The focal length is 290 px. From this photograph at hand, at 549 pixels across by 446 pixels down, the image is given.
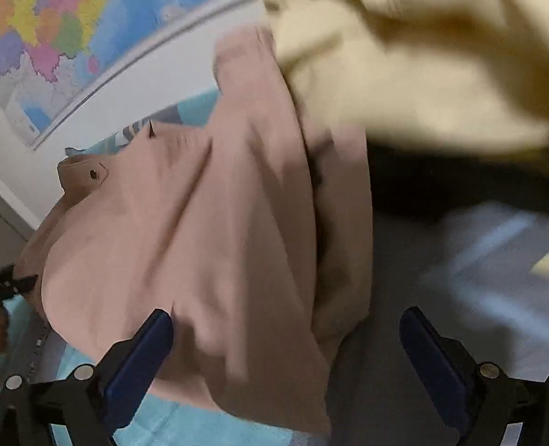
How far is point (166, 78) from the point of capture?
0.349 m

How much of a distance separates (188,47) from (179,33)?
0.074 feet

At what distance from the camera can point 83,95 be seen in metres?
0.402

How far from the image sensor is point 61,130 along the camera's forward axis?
0.505m

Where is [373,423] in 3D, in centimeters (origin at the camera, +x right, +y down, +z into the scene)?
(5.1, 10.4, 11.7)

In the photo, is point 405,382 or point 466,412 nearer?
point 466,412

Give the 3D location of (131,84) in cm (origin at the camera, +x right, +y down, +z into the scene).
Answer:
(-22.0, -21.4, 36.8)

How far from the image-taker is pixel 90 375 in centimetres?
6.1

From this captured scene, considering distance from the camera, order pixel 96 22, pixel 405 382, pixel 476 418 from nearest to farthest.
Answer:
pixel 476 418 < pixel 405 382 < pixel 96 22

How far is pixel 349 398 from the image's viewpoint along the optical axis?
0.436 feet

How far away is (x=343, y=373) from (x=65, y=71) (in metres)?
0.581

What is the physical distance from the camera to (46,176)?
702 millimetres

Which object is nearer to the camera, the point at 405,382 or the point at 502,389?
the point at 502,389

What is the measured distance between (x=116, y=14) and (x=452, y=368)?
460 millimetres

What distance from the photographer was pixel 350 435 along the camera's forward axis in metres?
0.117

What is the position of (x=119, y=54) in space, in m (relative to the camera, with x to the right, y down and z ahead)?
(-0.223, -0.245, 0.321)

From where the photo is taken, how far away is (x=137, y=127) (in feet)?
1.368

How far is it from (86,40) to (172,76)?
0.551ft

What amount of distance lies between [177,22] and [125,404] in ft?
1.223

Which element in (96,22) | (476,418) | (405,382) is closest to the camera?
(476,418)

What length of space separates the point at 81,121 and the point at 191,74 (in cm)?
30.7

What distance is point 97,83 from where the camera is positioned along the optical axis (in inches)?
14.67

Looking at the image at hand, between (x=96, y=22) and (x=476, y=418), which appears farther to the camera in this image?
(x=96, y=22)
